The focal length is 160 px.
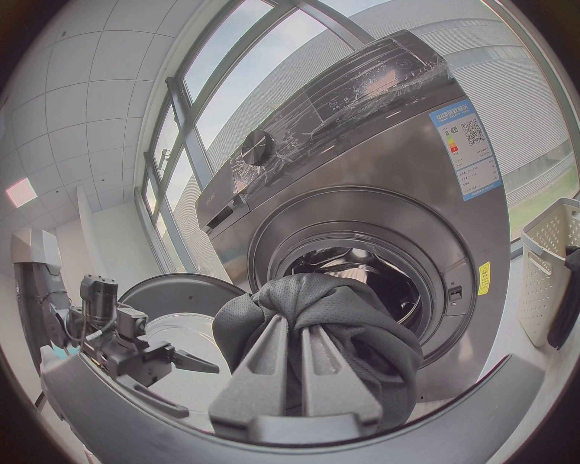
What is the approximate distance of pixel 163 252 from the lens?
9.548 ft

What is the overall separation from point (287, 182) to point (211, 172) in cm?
140.9

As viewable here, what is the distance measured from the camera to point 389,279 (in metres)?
0.48

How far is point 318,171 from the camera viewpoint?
0.21 metres

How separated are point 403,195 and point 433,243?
8.0 cm

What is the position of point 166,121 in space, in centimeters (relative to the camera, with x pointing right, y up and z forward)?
(-175.4, 156.9, 156.8)

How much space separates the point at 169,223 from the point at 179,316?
105.29 inches

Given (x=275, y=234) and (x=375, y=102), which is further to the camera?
(x=275, y=234)

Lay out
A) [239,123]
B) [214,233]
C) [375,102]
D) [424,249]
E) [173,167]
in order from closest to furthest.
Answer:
[375,102]
[424,249]
[214,233]
[239,123]
[173,167]

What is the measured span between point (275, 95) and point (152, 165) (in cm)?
274.8

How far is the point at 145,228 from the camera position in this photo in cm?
279.2

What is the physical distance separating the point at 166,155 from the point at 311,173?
8.037 ft

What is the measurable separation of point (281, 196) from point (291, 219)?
0.138 ft

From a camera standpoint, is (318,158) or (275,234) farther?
(275,234)

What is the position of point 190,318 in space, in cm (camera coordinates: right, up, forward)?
(-21.6, -18.8, 27.8)

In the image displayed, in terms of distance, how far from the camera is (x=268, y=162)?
232 mm

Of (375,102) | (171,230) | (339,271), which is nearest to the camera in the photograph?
(375,102)

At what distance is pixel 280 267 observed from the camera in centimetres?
31.1

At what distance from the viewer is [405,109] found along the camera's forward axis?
0.408ft

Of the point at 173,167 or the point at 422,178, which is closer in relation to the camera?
the point at 422,178

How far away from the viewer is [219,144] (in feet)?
4.03

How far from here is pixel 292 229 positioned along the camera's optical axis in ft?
0.89

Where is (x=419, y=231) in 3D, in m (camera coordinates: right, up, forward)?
(0.169, 0.001, 0.170)
